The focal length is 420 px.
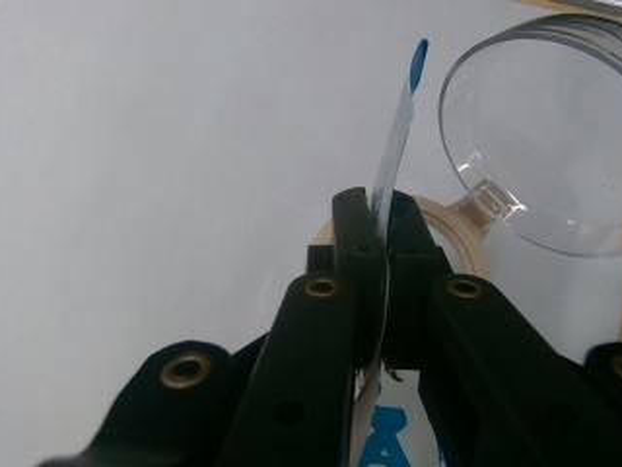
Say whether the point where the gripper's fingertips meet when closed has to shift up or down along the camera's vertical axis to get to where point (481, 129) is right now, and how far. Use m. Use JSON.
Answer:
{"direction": "up", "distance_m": 0.033}

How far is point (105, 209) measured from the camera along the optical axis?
0.984 ft

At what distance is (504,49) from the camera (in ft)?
0.394

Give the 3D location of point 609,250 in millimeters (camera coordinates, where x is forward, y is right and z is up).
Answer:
(130, 97, -5)

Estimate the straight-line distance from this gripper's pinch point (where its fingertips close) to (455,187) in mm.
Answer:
194

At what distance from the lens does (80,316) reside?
0.935 feet

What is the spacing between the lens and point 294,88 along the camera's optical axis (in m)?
0.307

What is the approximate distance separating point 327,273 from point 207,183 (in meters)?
0.229

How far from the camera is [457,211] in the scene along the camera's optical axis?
0.183 m

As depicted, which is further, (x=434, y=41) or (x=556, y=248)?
(x=434, y=41)

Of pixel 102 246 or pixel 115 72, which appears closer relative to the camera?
pixel 102 246

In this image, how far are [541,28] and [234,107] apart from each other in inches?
9.24

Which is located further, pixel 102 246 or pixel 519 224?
pixel 102 246

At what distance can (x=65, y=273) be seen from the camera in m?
0.293

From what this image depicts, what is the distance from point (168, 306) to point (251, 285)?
5.6 cm

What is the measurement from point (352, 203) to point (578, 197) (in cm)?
8.6

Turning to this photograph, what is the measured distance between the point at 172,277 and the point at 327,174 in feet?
0.407

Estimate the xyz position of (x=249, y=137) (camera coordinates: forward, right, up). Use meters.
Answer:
(0.302, -0.042, 0.068)

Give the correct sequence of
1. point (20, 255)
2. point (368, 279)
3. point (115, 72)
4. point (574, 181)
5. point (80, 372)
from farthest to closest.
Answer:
point (115, 72) → point (20, 255) → point (80, 372) → point (574, 181) → point (368, 279)

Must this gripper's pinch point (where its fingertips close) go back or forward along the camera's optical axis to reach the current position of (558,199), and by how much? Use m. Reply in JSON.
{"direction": "forward", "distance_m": 0.040}

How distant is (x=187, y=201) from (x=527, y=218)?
218 millimetres

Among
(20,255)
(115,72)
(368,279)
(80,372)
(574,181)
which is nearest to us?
(368,279)

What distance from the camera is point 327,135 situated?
0.972 ft

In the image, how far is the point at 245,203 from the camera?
0.954 ft

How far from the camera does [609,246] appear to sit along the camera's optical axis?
0.130m

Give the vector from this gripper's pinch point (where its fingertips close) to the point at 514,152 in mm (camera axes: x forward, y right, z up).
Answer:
(42, 61, 25)

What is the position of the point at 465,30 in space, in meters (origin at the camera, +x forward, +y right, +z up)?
(0.305, 0.115, 0.151)
